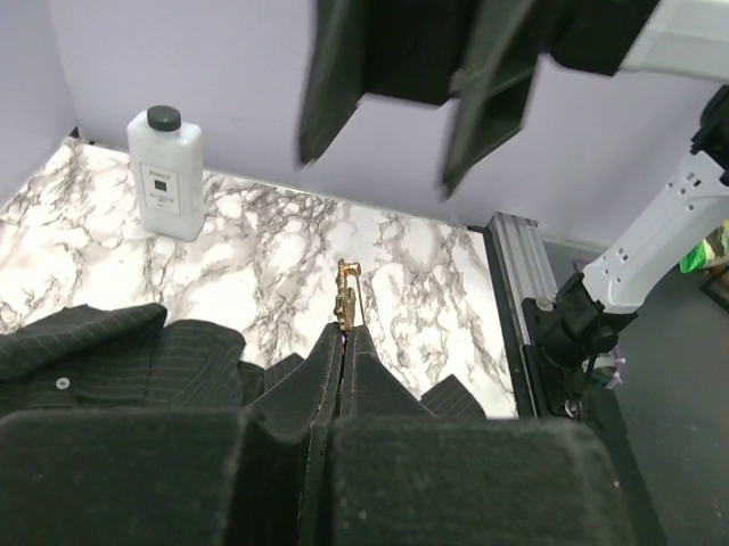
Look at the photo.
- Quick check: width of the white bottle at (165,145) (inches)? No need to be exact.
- 3 inches.
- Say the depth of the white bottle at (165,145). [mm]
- 508 millimetres.
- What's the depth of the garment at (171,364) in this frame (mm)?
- 486 millimetres.
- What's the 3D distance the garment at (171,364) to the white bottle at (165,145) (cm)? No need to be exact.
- 25 centimetres.
